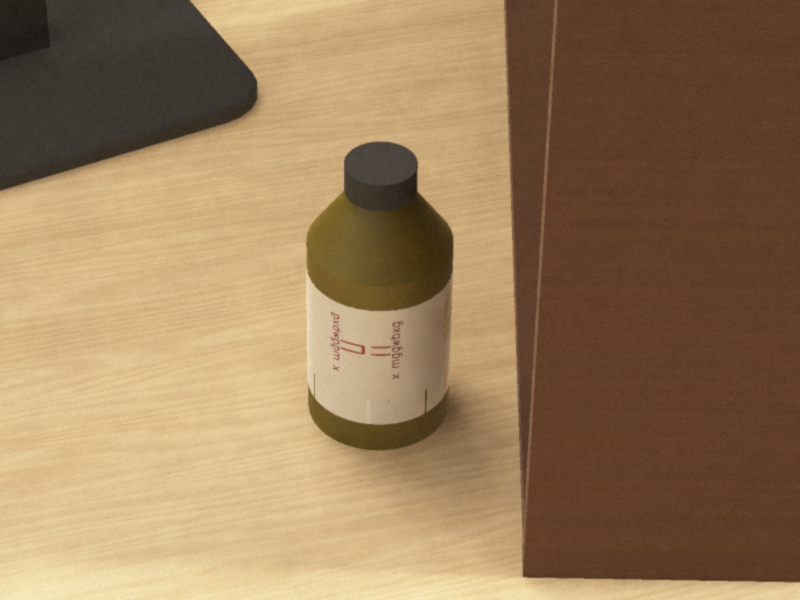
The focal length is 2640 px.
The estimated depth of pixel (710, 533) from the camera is 41 in.
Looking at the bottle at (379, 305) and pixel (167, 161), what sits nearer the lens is the bottle at (379, 305).
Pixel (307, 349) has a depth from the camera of 44 in.
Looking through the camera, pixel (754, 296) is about 38 in away.
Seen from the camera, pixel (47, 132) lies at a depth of 51 in.
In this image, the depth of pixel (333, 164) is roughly 51 in.
